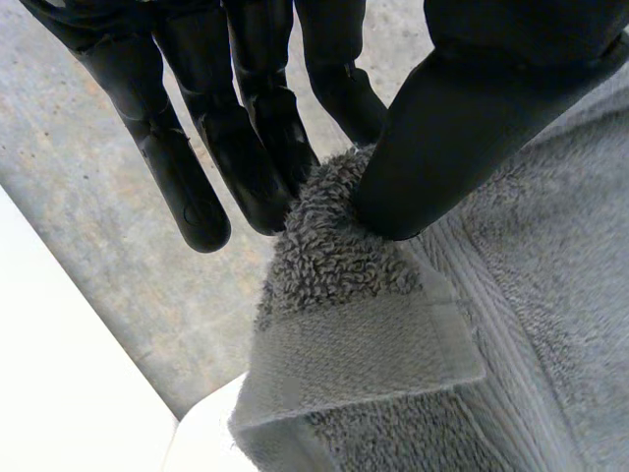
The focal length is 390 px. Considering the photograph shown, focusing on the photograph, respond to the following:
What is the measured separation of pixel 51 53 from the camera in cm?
64.6

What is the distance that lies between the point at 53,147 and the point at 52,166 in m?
0.03

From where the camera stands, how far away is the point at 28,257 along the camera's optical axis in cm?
62.2

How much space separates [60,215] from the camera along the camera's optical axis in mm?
682

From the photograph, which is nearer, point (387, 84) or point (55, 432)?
point (55, 432)

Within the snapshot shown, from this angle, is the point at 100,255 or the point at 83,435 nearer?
the point at 83,435

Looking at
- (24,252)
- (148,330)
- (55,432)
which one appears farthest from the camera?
(148,330)

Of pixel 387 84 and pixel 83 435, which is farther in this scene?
pixel 387 84

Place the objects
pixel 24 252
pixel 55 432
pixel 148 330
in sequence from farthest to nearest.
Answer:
pixel 148 330 → pixel 24 252 → pixel 55 432

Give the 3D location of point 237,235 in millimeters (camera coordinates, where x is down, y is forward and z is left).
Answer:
(-7, 727, 147)

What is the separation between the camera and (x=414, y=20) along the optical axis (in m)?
0.72

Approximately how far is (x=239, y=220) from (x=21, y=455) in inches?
17.52

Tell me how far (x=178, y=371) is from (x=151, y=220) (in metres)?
0.30

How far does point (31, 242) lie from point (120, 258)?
140 mm

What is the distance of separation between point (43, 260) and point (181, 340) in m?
0.28

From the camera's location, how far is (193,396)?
29.84 inches

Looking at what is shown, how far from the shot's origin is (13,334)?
19.76 inches

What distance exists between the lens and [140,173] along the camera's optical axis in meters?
0.69

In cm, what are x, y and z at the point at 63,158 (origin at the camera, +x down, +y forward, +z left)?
(-14.1, 67.0, 44.2)

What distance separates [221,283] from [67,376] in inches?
11.10

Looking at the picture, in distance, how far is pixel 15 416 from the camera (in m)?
0.44

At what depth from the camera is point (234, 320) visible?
75.0cm

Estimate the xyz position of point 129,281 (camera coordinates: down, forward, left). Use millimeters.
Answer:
(79, 711, 345)
